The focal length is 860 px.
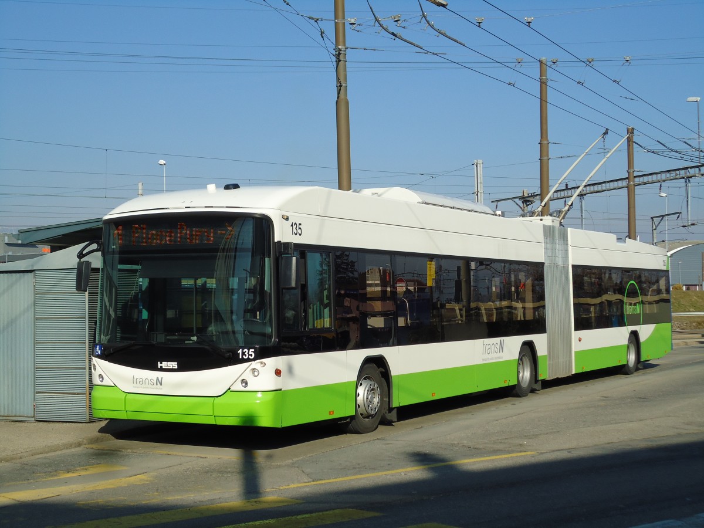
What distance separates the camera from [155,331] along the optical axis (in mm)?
10156

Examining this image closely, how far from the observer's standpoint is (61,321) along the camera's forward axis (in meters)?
12.5

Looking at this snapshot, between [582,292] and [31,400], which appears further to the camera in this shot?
[582,292]

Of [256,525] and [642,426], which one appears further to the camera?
[642,426]

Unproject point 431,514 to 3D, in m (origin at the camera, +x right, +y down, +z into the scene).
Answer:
(0.62, 1.94, 6.64)

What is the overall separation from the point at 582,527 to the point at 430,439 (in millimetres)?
4801

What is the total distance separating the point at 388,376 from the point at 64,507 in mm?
5605

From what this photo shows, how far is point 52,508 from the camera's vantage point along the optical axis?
714cm

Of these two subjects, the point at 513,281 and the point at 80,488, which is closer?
the point at 80,488

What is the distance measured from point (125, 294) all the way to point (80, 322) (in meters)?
2.40

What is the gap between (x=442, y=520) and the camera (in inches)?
253

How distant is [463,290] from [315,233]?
4.13 meters

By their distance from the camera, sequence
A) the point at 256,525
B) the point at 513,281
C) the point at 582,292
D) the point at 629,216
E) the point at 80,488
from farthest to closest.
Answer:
1. the point at 629,216
2. the point at 582,292
3. the point at 513,281
4. the point at 80,488
5. the point at 256,525

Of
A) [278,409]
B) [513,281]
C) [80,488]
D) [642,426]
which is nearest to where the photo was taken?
[80,488]

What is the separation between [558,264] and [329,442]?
8.61m

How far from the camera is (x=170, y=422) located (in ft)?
40.5

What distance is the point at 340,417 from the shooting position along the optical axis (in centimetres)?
1091

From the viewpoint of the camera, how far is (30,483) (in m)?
8.51

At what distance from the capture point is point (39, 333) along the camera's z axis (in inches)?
500

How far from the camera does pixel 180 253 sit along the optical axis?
10039 mm

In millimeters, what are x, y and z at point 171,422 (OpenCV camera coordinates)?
(-2343, 2054, 11125)

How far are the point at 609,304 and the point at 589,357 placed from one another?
1684mm

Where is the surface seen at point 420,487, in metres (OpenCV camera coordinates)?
(0.63, 2.03, 7.78)
